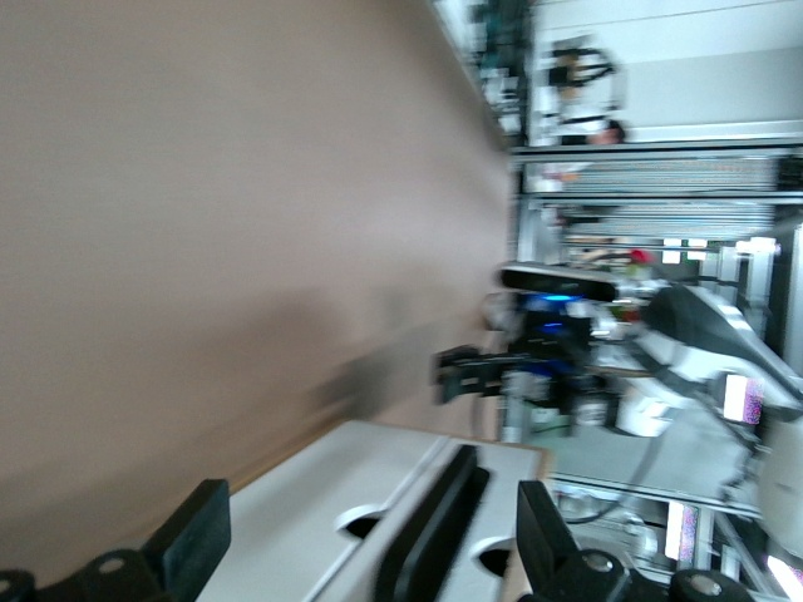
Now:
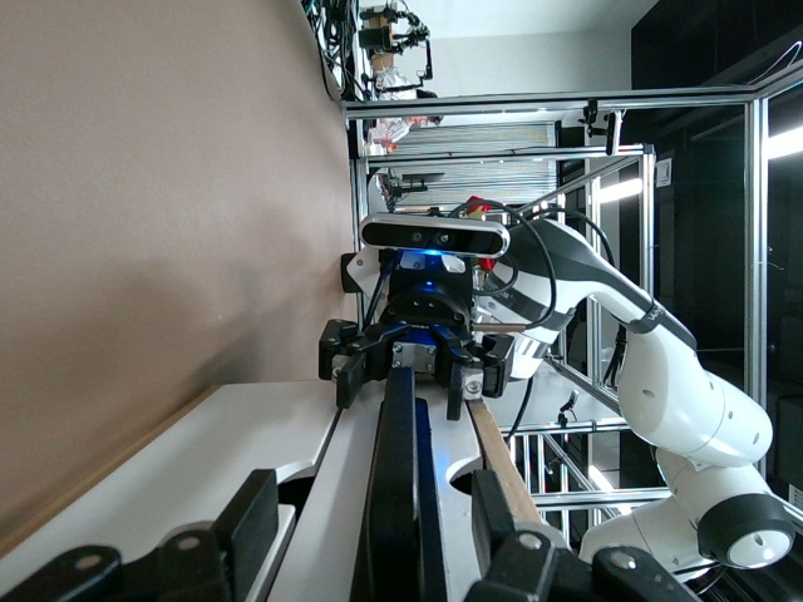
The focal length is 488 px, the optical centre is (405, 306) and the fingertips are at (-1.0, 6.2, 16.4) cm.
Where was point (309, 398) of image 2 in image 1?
[406, 447]
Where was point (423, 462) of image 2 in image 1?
[447, 530]
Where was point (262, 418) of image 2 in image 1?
[366, 458]
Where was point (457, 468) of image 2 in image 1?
[488, 543]
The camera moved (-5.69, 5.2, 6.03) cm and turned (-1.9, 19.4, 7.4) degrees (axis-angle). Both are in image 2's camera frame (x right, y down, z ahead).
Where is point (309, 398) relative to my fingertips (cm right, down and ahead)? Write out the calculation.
Same point in image 1: (406, 447)
Lens distortion: small
Without the rotation = (406, 447) rotated by (1.9, -19.4, -7.4) degrees = (254, 446)
Shift in x = 254 - 309 = -55 px
Pixels from centre = 254 - 405 = -151 px
Depth = (focal length * move right - pixels from centre * move ahead) / shift = (488 * (-5.69) - (-151) * 6.03) / (-55) = (-2776.72 - (-910.53)) / (-55) = -1866.19 / (-55) = 33.9 cm
Right of the camera = (x - centre x) * depth / focal length = (309 - 405) * 33.9 / 488 = -6.7 cm
Down from the camera = (y - centre y) * depth / focal length = (398 - 306) * 33.9 / 488 = 6.4 cm
From the fingertips = (right, down, depth) - fingertips = (-6.7, 6.4, 33.9) - (-1.0, 6.2, 16.4) = (-5.7, 0.2, 17.5) cm
Between the fingers? no
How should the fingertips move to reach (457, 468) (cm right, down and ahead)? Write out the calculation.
Same point in image 1: (488, 543)
Lens distortion: small
Without the rotation = (488, 543) rotated by (1.9, -19.4, -7.4) degrees = (350, 519)
Shift in x = 350 - 457 = -107 px
Pixels from centre = 350 - 405 = -55 px
Depth = (focal length * move right - pixels from centre * move ahead) / shift = (488 * (-5.69) - (-55) * 6.03) / (-107) = (-2776.72 - (-331.65)) / (-107) = -2445.07 / (-107) = 22.9 cm
Right of the camera = (x - centre x) * depth / focal length = (457 - 405) * 22.9 / 488 = 2.4 cm
Down from the camera = (y - centre y) * depth / focal length = (468 - 306) * 22.9 / 488 = 7.6 cm
From the fingertips = (right, down, depth) - fingertips = (2.4, 7.6, 22.9) - (-1.0, 6.2, 16.4) = (3.4, 1.4, 6.5) cm
Between the fingers? no
